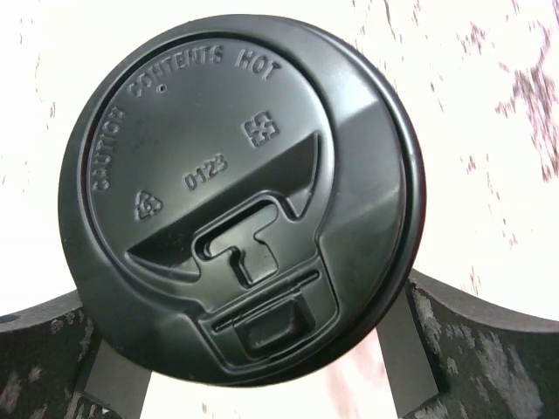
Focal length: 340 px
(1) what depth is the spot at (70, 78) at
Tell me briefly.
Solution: 23.4 cm or so.
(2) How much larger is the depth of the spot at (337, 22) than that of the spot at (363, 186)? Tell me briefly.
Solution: That's about 12.6 cm.
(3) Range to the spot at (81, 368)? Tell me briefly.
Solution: Somewhere near 8.1 cm.
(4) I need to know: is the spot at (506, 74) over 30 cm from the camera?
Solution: nope
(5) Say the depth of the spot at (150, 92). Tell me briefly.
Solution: I'd say 8.1 cm.
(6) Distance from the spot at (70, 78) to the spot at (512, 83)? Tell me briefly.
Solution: About 27.0 cm, straight-line.
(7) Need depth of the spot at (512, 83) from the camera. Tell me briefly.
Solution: Estimated at 16.9 cm.
